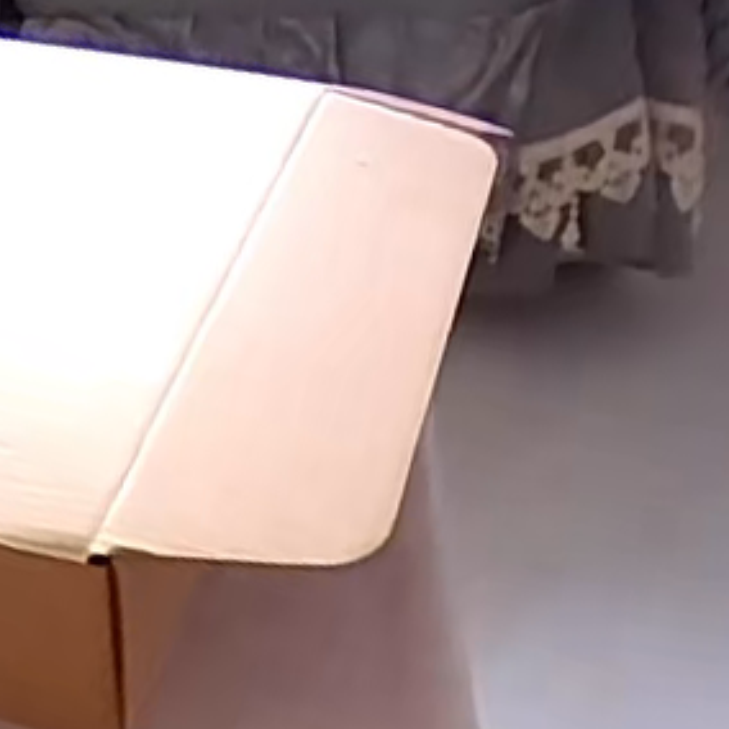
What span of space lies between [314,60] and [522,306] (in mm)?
323

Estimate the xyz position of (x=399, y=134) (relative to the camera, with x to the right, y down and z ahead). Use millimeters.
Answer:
(13, -89, 551)

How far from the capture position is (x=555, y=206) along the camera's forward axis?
1.33m

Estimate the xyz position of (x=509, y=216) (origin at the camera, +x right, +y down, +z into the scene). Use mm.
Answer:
(135, -138, 1342)

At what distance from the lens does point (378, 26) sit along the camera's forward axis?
127.3 centimetres

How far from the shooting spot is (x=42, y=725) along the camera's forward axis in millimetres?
442

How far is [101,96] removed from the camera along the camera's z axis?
0.66 metres

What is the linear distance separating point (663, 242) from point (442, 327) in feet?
3.30

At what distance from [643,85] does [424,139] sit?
31.82 inches

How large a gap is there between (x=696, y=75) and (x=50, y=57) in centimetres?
84.2

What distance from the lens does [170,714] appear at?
0.45 m

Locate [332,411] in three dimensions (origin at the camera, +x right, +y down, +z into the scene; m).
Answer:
(-0.010, 0.014, 0.430)

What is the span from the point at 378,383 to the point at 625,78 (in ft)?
3.03

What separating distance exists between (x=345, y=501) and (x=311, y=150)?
0.17 metres

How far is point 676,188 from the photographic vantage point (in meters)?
1.36

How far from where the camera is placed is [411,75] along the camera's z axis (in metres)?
1.33

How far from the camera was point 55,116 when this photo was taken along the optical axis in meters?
0.66

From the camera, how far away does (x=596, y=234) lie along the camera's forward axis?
54.54 inches
